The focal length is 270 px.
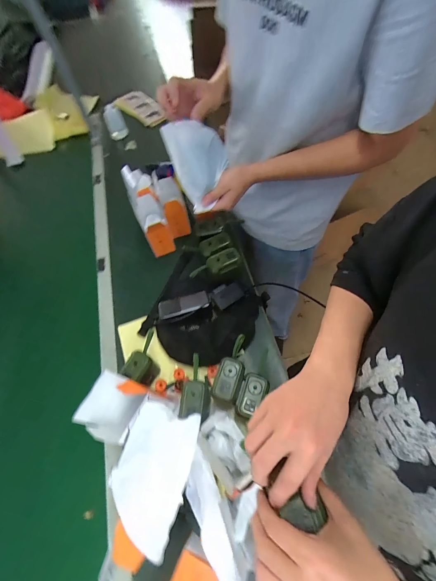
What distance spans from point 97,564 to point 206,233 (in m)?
0.913

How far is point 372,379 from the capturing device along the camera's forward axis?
26.3 cm

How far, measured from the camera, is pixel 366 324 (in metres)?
0.325

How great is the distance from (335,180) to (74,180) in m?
1.063

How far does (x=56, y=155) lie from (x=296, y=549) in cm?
137.8

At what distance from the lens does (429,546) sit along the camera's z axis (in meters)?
0.218

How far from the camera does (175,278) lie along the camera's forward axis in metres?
0.720

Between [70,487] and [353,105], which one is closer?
[353,105]

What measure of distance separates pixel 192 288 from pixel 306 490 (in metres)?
0.527

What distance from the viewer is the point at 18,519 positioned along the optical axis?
25.50 inches

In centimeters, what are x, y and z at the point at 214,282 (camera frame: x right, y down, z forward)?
(-0.8, -2.3, 72.6)

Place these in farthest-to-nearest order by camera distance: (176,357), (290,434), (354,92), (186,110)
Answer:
(176,357) → (186,110) → (354,92) → (290,434)

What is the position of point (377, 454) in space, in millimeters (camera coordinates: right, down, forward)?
(151, 155, 254)

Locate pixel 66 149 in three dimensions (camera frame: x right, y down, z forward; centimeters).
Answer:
(-62.5, -57.9, 110.7)

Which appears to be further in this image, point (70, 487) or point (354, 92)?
point (70, 487)

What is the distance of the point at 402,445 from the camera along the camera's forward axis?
0.749 feet

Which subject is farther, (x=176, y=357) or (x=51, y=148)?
(x=51, y=148)

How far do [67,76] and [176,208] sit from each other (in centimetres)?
74.1

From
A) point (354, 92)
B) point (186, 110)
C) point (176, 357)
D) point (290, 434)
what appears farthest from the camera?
point (176, 357)

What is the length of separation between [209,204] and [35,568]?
0.926 m

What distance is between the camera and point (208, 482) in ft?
1.422

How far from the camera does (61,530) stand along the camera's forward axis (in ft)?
2.218

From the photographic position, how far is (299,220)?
68.0 centimetres
